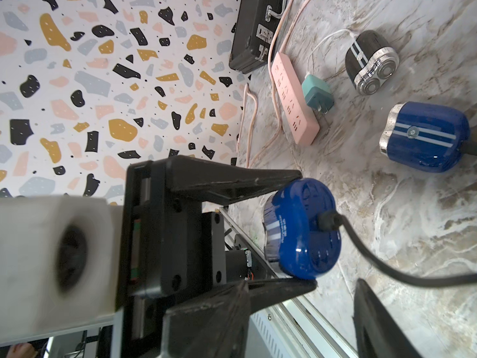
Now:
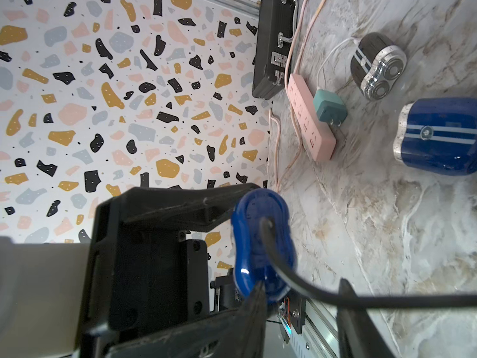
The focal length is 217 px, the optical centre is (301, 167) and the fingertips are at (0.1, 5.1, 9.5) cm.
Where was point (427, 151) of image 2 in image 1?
[411, 148]
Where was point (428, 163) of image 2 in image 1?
[409, 159]
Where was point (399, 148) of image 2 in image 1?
[386, 143]
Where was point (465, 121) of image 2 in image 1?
[446, 127]
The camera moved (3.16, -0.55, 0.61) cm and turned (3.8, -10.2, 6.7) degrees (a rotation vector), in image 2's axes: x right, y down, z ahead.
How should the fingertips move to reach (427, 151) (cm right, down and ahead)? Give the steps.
Match in image 1: (411, 148)
Lens distortion: small
With the camera's turn undone = (411, 148) rotated by (-3.8, 10.2, -6.7) degrees = (461, 145)
Shift in x = 461 − 427 = 34 px
Pixels from centre = 461 − 301 = 160 px
Depth = (focal length × move right − pixels from centre × move ahead) / shift = (217 × 3.16 − 160 × 0.61) / 34 = (685.72 − 97.6) / 34 = 588.12 / 34 = 17.3 cm
Right of the camera = (x − centre x) × depth / focal length = (427 − 301) × 17.3 / 217 = 10.0 cm
Down from the camera = (y − centre y) × depth / focal length = (151 − 167) × 17.3 / 217 = -1.3 cm
From the fingertips = (right, down, depth) − fingertips = (10.0, -1.3, 17.3) − (0.1, 5.1, 9.5) = (9.9, -6.4, 7.8) cm
Between the fingers? no
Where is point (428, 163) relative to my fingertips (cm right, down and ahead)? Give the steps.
Match in image 1: (409, 159)
Lens distortion: small
With the camera's turn undone = (409, 159) rotated by (-3.8, 10.2, -6.7) degrees = (461, 157)
Shift in x = 461 − 428 = 33 px
Pixels from centre = 461 − 301 = 160 px
Depth = (focal length × move right − pixels from centre × move ahead) / shift = (217 × 3.16 − 160 × 0.61) / 33 = (685.72 − 97.6) / 33 = 588.12 / 33 = 17.8 cm
Right of the camera = (x − centre x) × depth / focal length = (428 − 301) × 17.8 / 217 = 10.4 cm
Down from the camera = (y − centre y) × depth / focal length = (163 − 167) × 17.8 / 217 = -0.3 cm
From the fingertips = (right, down, depth) − fingertips = (10.4, -0.3, 17.8) − (0.1, 5.1, 9.5) = (10.3, -5.4, 8.3) cm
Between the fingers? no
